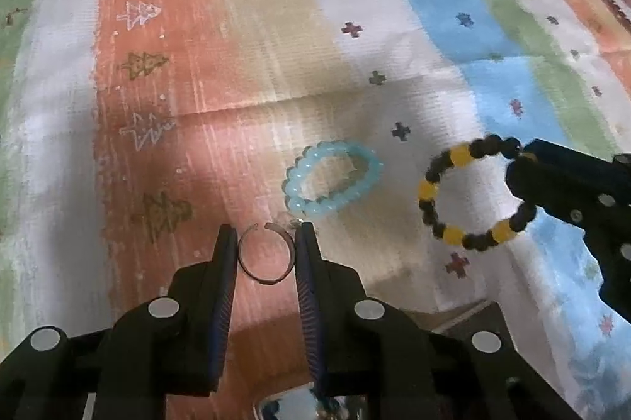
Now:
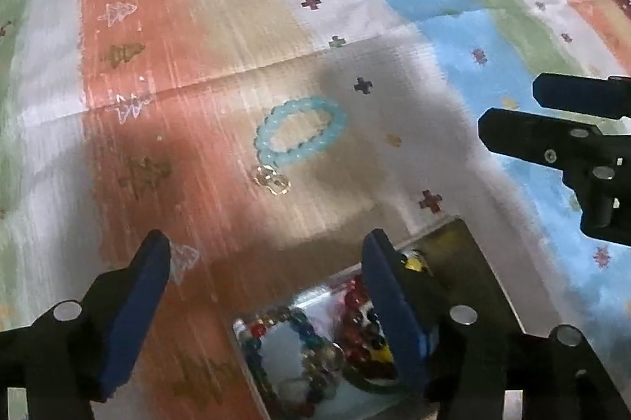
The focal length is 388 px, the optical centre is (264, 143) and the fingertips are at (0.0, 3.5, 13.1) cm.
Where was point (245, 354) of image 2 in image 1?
[262, 414]
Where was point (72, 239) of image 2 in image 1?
[76, 279]
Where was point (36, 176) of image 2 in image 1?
[37, 198]
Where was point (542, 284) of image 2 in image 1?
[551, 353]
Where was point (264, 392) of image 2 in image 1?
out of view
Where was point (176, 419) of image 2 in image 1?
out of view
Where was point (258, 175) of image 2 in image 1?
[286, 225]
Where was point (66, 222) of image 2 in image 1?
[70, 257]
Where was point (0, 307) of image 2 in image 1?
out of view
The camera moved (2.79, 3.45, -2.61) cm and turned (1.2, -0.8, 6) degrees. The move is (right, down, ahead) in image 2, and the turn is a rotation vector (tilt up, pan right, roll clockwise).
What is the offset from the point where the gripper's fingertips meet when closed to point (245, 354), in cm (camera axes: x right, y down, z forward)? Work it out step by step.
Same point in image 1: (262, 414)
Lens distortion: too large to triangulate
Estimated depth ~ 20.6 cm
Right of the camera ~ -1.1 cm
Down from the camera ~ 12.6 cm
From the fingertips = (right, down, depth) - fingertips = (-1.1, 12.6, 20.6) - (0.0, 3.5, 13.1) = (-1.1, 9.1, 7.5) cm
If I closed now, would that point be between the fingertips? no
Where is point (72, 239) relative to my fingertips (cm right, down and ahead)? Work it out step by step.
Same point in image 1: (76, 279)
Lens distortion: too large to triangulate
Estimated depth ~ 24.2 cm
Right of the camera ~ -13.5 cm
Down from the camera ~ 6.8 cm
From the fingertips = (right, down, depth) - fingertips = (-13.5, 6.8, 24.2) - (0.0, 3.5, 13.1) = (-13.5, 3.3, 11.1) cm
If I closed now, would that point be between the fingertips? no
